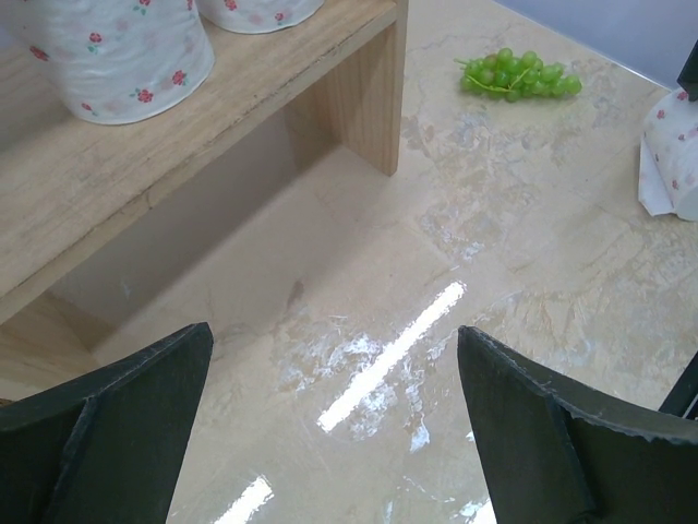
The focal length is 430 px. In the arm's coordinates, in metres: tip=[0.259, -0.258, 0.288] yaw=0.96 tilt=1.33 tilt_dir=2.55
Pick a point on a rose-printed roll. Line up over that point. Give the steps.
Rose-printed roll: pixel (120, 60)
Where the gripper would land: (364, 432)
Offset right in the image ≈ -0.130 m
Offset up in the image ≈ 0.173 m
Image right, in the arm's axes = (cos(yaw), sin(yaw)) = (cos(0.96), sin(0.96)) = (0.574, 0.819)
Image up, in the arm's axes = (-sin(yaw), cos(yaw)) = (-0.819, 0.574)
Move = offset right × image right + offset up × image up = -0.130 × (0.574, 0.819) + 0.173 × (-0.819, 0.574) = (-0.216, -0.007) m
Target = tip + move = (0.259, -0.258) + (-0.216, -0.007) = (0.043, -0.265) m
Length of the move = √((-0.216)² + (-0.007)²) = 0.216 m
Lined up before moving (within 0.02 m)? 0.216 ≥ 0.02, so no
